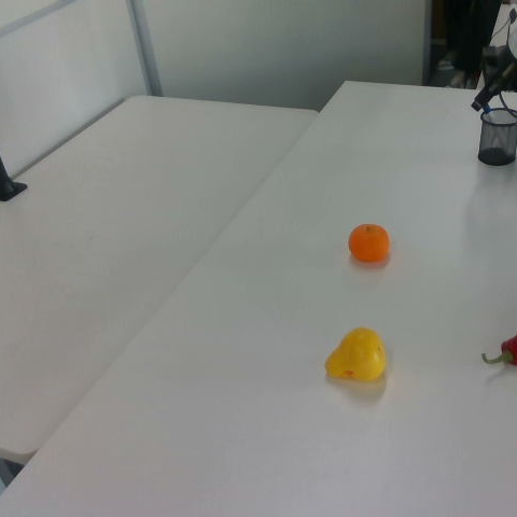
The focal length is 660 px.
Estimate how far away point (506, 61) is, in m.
1.284
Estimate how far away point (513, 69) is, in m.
1.284
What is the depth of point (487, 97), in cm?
133.5
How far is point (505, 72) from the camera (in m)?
1.299
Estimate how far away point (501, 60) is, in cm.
129.7
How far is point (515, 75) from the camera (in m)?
1.295
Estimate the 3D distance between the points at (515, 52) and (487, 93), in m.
0.103
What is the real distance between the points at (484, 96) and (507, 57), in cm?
9.1
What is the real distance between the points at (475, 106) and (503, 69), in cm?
12.0
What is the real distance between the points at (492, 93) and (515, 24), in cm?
13.5
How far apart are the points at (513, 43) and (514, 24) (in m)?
0.043
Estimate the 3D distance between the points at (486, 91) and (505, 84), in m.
0.051
